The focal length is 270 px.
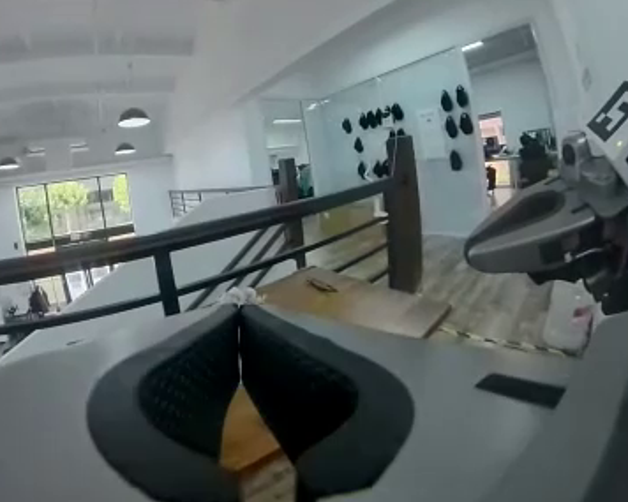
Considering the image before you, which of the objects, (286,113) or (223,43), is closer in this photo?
(223,43)

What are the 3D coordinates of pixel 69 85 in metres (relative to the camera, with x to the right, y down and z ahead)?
(-4.333, -2.836, 2.832)

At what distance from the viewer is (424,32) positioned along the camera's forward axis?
2128 millimetres

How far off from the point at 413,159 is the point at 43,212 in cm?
704.6

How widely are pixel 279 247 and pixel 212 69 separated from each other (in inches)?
109.26

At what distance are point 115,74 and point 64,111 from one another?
1.659 m

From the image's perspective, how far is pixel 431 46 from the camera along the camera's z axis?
8.427 feet

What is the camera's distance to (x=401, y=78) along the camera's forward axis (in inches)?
127.82

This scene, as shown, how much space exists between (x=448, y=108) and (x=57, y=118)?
23.245ft

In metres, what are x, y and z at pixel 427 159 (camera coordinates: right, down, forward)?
(1.572, -1.144, 3.489)

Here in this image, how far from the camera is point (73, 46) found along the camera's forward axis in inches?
81.15

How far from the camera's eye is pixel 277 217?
1.121 meters

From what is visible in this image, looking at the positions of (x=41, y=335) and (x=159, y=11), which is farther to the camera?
(x=159, y=11)

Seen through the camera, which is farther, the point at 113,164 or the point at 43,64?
the point at 113,164

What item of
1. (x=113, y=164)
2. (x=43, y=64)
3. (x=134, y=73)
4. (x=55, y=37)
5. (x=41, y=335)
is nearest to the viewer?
(x=41, y=335)

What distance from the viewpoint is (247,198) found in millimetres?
2653

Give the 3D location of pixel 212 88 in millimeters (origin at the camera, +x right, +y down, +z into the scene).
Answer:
(-1406, -2364, 3211)

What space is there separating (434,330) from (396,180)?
123.6cm

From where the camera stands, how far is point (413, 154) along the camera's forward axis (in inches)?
71.73

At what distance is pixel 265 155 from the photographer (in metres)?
3.753

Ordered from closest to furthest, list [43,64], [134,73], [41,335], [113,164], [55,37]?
[41,335] < [55,37] < [43,64] < [134,73] < [113,164]

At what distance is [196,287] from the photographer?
0.951m

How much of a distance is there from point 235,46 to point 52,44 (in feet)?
9.600
